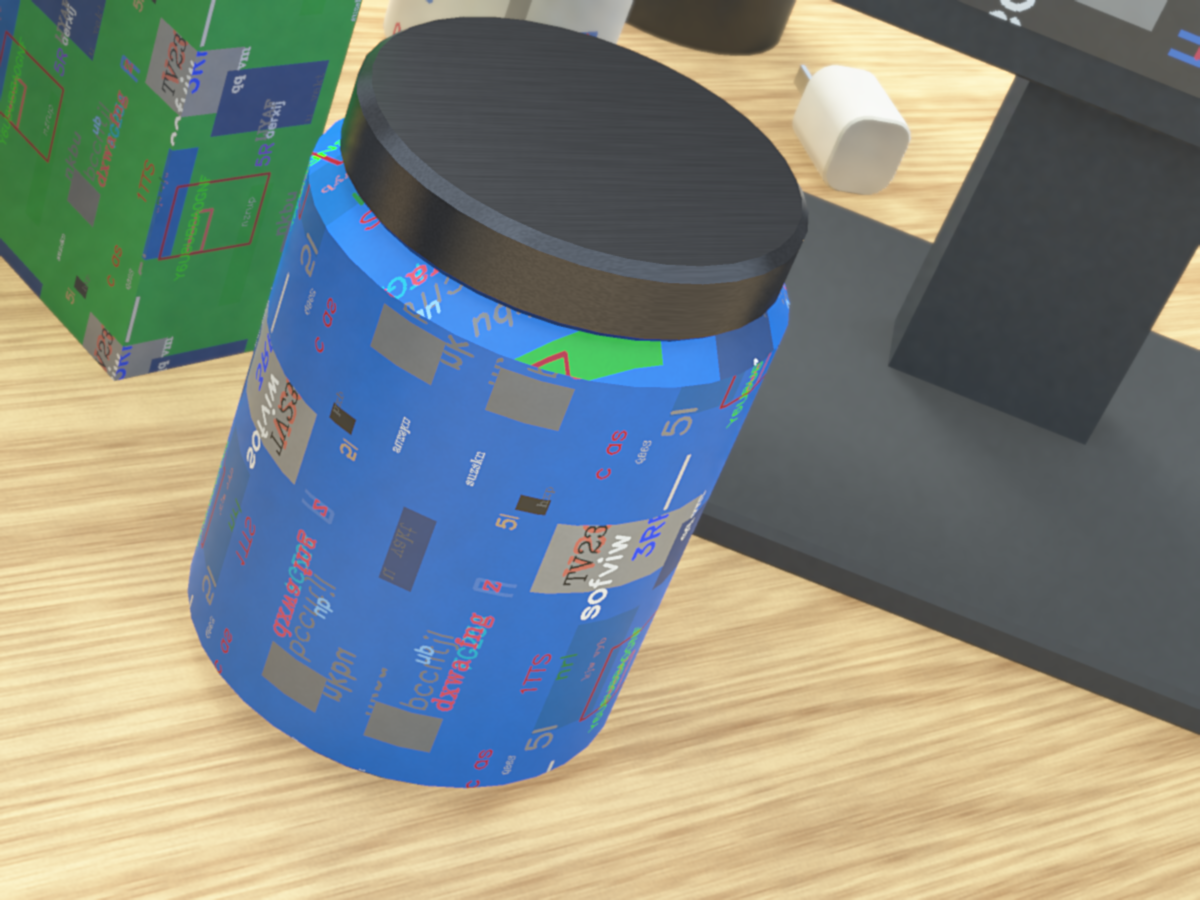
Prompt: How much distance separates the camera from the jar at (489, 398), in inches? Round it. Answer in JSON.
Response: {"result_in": 14}

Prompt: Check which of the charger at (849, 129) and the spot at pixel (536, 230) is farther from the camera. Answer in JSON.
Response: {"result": "charger at (849, 129)"}

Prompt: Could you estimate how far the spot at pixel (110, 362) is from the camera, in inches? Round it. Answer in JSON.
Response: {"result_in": 19}

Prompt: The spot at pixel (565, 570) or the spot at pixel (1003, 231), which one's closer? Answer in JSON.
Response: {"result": "spot at pixel (565, 570)"}

